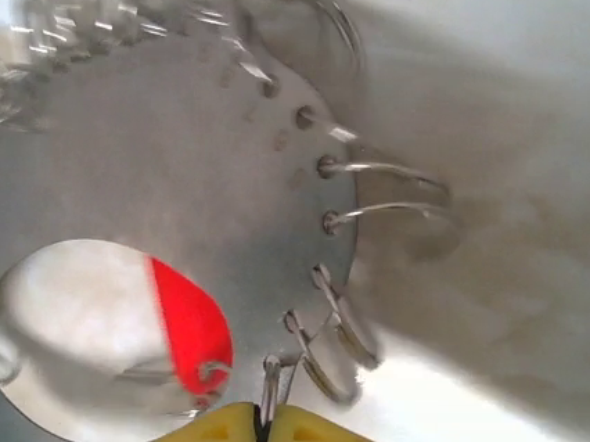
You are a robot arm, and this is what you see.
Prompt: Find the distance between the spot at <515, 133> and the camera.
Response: about 97 mm

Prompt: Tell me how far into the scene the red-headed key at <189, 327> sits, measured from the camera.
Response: about 137 mm

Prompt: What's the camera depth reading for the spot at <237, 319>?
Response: about 126 mm

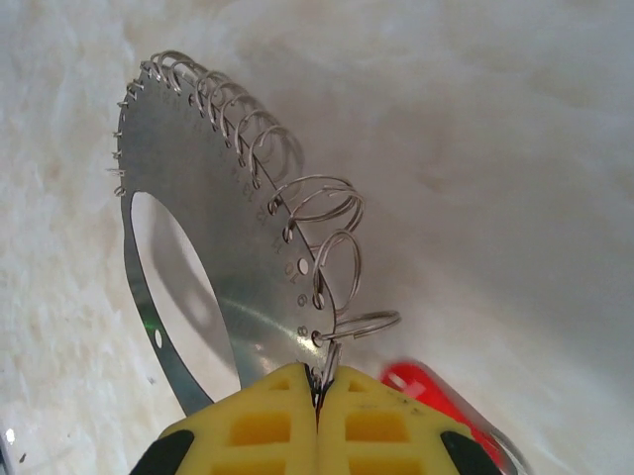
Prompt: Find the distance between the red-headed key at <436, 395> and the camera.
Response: about 133 mm

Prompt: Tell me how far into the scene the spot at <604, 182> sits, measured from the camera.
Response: about 111 mm

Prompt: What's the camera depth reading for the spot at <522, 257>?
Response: about 122 mm

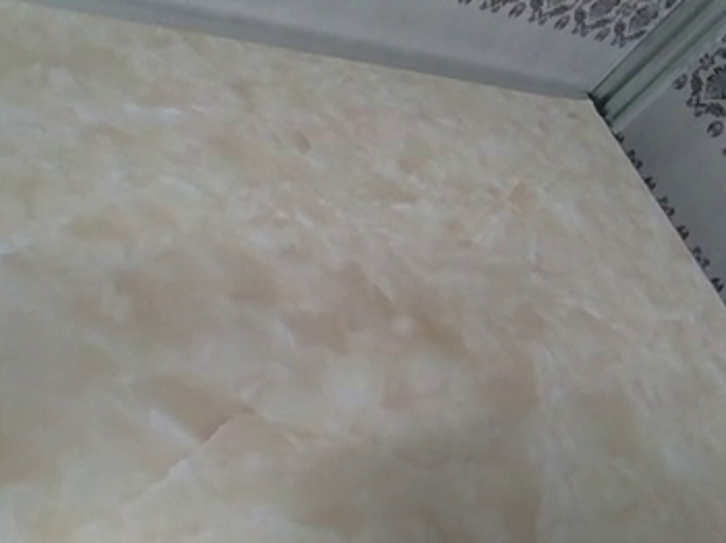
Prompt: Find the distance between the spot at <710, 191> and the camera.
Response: about 789 mm

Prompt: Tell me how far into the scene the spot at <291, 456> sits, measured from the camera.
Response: about 354 mm

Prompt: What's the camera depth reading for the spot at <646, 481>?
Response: about 486 mm

